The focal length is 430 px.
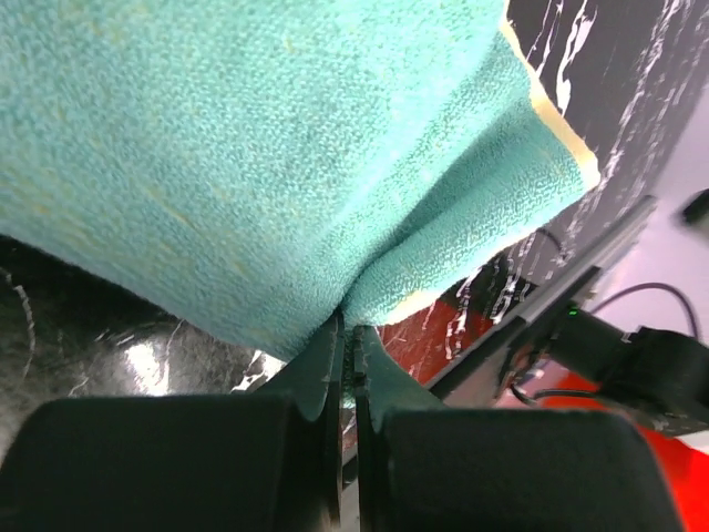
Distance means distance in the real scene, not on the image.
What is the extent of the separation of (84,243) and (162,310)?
0.038 metres

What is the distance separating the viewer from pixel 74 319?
3.77 inches

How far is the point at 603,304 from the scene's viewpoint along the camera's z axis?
2.264 ft

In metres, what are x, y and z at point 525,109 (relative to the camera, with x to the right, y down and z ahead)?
(0.057, -0.054, 0.144)

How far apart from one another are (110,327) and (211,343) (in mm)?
31

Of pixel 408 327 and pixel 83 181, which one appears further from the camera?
pixel 408 327

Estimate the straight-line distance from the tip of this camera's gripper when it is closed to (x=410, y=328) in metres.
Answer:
0.082

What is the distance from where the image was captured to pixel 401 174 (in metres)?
0.129

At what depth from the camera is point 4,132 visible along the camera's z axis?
0.060 metres

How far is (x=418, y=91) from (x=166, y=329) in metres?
0.093

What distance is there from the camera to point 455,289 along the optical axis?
0.243 meters

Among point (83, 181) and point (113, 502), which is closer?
point (113, 502)

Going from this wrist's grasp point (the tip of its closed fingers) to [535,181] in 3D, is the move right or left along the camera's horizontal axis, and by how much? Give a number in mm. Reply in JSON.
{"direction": "right", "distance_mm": 61}

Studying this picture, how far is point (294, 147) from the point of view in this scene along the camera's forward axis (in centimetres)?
9.6

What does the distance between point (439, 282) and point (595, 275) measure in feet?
1.393

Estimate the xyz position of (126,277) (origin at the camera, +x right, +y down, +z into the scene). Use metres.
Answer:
(-0.046, 0.002, 0.086)

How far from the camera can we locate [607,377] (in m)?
0.406

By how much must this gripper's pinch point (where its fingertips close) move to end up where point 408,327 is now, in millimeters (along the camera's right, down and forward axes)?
(29, 10, 73)

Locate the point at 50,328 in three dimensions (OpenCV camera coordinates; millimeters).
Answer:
(-66, 13, 93)

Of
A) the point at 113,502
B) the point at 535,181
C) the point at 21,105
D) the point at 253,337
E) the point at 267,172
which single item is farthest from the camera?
the point at 535,181

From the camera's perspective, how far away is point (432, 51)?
0.113 metres

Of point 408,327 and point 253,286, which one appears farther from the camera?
point 408,327

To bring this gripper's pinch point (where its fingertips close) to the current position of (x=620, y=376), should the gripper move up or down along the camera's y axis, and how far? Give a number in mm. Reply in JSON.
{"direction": "down", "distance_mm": 78}

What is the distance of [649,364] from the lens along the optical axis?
0.378 m

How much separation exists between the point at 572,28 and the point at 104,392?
0.230m

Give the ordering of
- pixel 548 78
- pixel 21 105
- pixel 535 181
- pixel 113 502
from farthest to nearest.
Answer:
1. pixel 548 78
2. pixel 535 181
3. pixel 21 105
4. pixel 113 502
